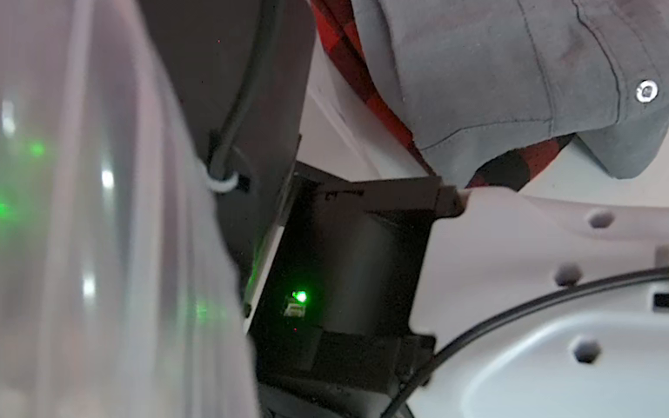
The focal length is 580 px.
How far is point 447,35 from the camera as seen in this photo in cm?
37.4

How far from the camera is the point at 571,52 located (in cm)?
38.3

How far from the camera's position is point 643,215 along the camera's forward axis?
0.154 metres

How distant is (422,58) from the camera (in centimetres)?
37.1

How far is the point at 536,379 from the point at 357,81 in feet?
0.976

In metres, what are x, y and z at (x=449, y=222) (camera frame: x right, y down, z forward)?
(0.032, 0.005, 0.175)

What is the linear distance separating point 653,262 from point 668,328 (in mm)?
16

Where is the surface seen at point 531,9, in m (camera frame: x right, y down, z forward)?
(0.115, -0.108, 0.388)

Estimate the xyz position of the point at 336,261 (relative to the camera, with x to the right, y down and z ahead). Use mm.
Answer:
(0, 16, 180)

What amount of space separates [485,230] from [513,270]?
1.6cm

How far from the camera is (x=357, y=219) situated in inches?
7.38

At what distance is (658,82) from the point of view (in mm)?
384

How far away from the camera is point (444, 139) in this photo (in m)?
0.374

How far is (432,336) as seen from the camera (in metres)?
0.153

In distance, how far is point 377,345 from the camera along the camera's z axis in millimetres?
155
